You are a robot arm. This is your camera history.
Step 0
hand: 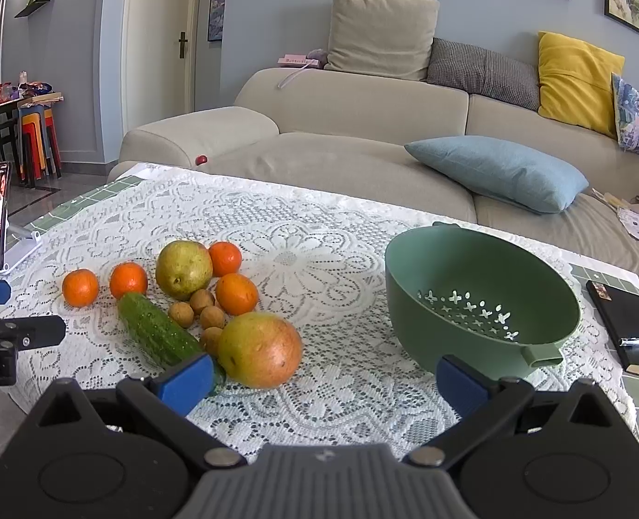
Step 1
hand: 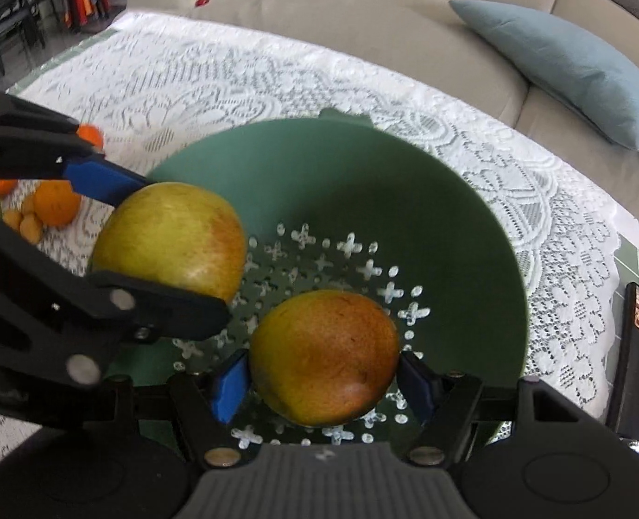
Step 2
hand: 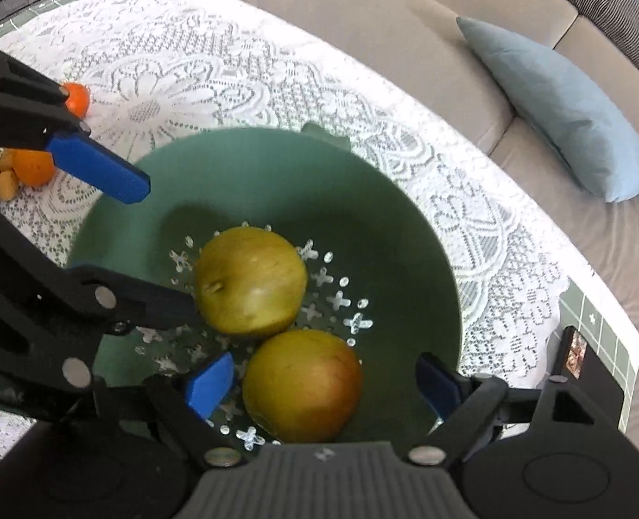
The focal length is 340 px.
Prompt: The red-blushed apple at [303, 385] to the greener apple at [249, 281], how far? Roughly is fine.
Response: 2 in

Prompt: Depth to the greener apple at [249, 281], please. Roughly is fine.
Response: 7 in

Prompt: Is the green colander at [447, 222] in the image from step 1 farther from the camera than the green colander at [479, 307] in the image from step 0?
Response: No

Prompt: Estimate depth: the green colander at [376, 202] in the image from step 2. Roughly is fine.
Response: 8 in

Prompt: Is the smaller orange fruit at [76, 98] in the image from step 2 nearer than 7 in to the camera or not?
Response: No

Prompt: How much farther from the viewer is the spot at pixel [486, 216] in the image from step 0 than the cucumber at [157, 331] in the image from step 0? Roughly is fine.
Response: 18 in

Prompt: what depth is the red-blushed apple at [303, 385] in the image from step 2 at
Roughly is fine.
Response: 6 in

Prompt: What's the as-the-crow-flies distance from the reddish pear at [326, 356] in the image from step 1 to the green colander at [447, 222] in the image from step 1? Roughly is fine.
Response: 4 in

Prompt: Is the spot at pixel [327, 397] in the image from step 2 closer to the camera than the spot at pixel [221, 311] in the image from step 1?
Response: No

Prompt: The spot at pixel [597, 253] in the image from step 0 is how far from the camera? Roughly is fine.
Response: 24 in

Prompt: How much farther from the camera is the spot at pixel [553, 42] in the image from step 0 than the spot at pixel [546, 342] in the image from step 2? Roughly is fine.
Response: 28 in

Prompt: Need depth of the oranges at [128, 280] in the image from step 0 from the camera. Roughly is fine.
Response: 13 in

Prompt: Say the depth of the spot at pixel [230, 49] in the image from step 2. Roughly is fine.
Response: 15 in

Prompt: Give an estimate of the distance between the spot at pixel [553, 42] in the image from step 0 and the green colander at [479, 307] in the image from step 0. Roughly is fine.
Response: 55 in

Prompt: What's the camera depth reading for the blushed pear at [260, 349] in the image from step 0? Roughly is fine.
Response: 9 in

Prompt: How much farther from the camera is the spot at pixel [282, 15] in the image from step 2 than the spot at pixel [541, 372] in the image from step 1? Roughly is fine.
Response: 10 in

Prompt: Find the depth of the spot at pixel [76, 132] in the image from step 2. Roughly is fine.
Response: 4 in

